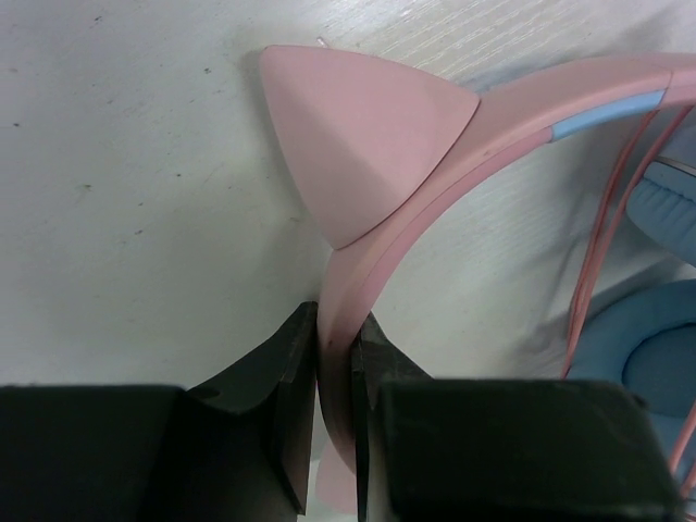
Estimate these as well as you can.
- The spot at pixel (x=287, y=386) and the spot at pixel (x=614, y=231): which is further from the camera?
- The spot at pixel (x=614, y=231).
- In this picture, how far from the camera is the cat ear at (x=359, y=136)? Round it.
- Around 4 inches.
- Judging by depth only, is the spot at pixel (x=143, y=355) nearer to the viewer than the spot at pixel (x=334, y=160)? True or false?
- False.
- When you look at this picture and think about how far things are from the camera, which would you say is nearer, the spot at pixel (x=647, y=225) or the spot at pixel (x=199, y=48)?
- The spot at pixel (x=199, y=48).
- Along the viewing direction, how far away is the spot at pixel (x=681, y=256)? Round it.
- Around 5 inches.
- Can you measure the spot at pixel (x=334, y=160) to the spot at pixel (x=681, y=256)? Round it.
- Around 4 inches.
